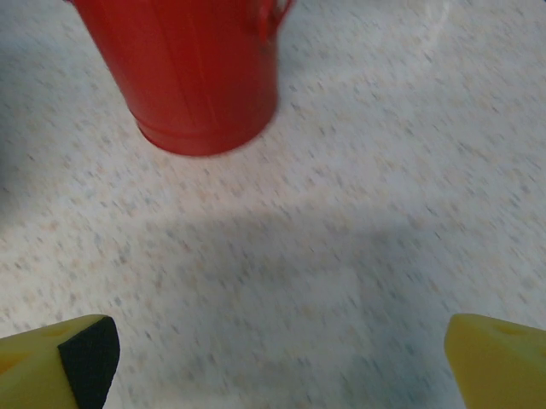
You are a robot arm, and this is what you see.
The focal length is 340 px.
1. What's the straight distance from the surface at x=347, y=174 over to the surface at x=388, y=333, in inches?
3.4 in
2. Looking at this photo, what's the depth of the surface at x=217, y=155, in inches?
7.6 in
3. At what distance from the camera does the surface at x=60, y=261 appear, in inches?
6.5 in
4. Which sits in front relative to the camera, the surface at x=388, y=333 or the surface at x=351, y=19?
the surface at x=388, y=333
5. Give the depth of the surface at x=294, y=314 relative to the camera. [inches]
6.0 in
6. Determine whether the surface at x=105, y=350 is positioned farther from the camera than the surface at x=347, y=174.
no
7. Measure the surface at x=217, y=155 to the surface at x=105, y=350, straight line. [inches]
4.9 in
